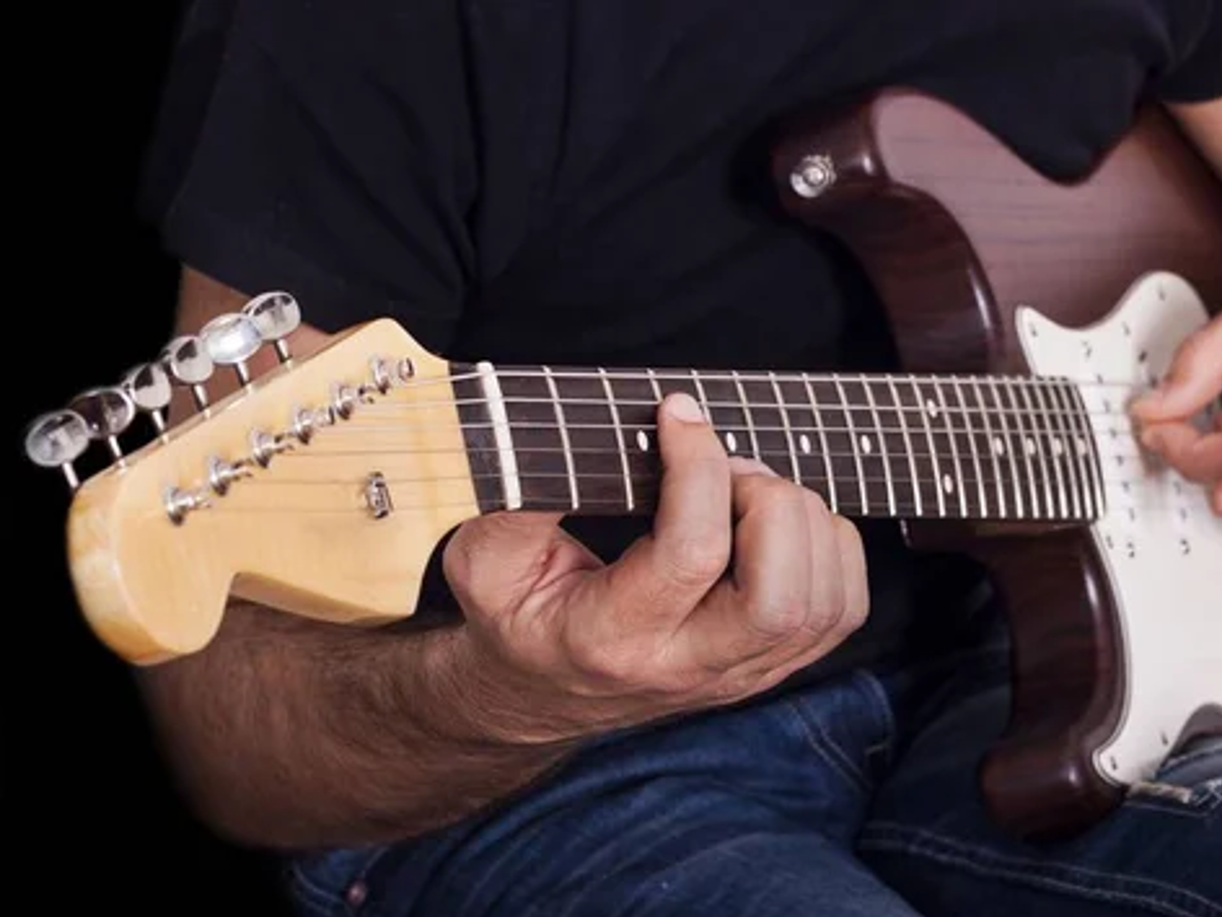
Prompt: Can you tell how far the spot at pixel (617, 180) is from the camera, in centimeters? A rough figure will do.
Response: 176 centimeters

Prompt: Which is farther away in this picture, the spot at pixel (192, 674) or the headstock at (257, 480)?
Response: The spot at pixel (192, 674)

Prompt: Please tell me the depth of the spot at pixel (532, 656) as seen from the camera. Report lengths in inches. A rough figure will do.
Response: 59 inches

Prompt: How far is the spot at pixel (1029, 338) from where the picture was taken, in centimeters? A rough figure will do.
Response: 183 centimeters

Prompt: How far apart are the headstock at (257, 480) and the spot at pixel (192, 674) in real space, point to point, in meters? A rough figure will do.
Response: 0.35 meters

